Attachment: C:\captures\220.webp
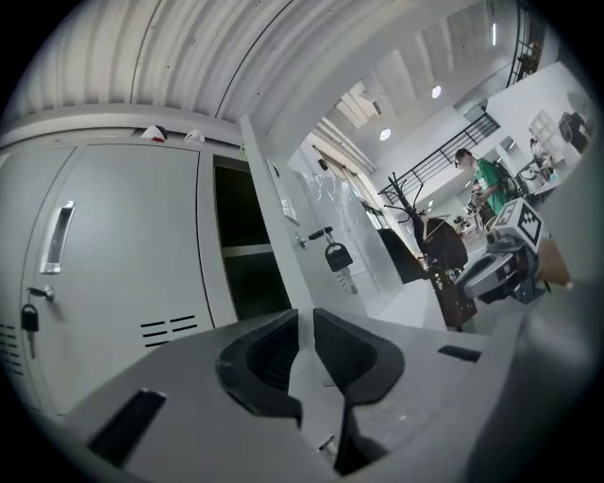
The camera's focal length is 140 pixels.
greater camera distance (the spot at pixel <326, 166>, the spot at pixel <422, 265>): the spot at pixel <326, 166>
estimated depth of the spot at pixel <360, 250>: 57.2cm
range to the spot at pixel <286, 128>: 104.0cm
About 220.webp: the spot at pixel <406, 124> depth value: 391.4cm
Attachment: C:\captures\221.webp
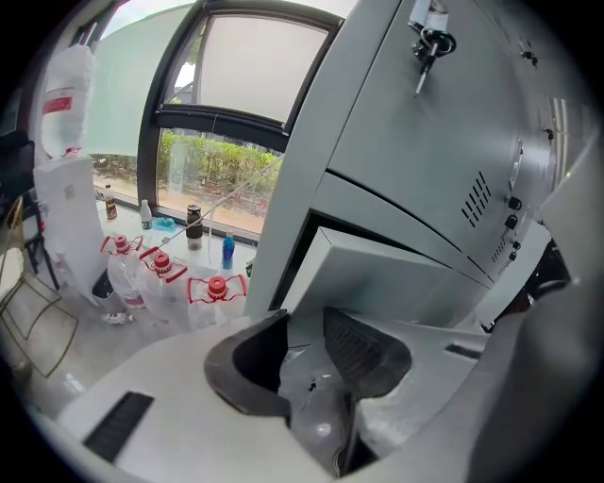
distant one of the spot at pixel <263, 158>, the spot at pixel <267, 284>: the spot at pixel <263, 158>
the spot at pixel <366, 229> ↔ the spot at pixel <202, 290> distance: 59.4cm
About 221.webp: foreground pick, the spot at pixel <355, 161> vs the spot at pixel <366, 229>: the spot at pixel <355, 161>
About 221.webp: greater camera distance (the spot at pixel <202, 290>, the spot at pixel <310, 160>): the spot at pixel <202, 290>
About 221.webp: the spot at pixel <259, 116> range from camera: 57.1cm
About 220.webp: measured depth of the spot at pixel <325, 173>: 207.9cm
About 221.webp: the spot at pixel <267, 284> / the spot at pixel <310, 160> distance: 12.2cm
